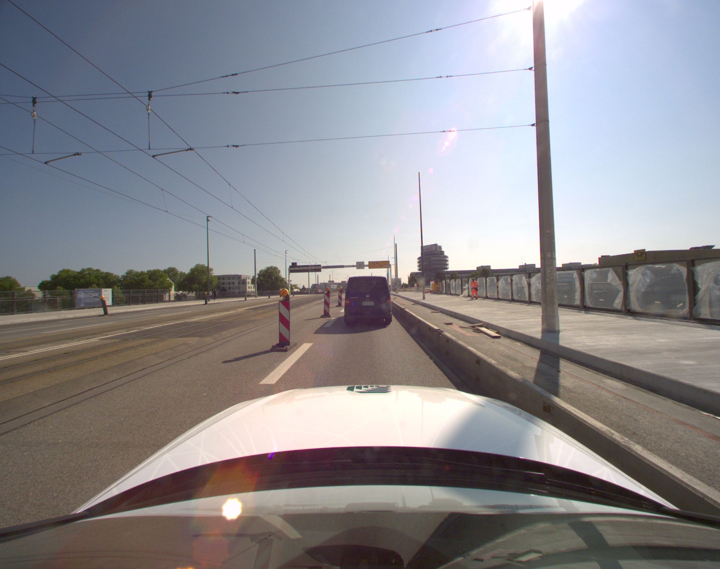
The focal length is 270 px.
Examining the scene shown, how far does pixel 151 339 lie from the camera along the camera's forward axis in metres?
7.35

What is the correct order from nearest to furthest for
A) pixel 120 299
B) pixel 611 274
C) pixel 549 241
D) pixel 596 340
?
pixel 596 340 < pixel 549 241 < pixel 611 274 < pixel 120 299

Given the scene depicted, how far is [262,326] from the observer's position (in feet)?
34.5

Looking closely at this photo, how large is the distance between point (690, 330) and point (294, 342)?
985 cm

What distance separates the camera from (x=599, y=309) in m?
11.3

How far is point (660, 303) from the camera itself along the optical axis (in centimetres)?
887

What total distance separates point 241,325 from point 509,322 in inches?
373

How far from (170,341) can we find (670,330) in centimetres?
1272

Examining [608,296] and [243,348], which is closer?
[243,348]

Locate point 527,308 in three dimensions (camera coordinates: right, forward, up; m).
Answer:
(7.87, 13.09, -1.22)

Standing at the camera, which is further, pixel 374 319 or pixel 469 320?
pixel 469 320

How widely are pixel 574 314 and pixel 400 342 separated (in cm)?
774

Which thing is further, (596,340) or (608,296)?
(608,296)

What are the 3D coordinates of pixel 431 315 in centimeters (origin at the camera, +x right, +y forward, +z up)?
(332, 1352, -163)

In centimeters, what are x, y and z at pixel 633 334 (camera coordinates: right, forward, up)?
(645, 647, -123)

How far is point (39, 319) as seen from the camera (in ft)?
60.5

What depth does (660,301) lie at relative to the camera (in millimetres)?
8967

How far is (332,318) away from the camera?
12.9 metres

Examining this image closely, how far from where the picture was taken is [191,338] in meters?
7.30

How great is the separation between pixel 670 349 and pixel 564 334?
196 cm

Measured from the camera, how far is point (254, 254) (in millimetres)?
54475

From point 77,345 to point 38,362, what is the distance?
5.74 ft

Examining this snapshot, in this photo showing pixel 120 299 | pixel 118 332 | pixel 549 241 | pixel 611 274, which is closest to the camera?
pixel 549 241
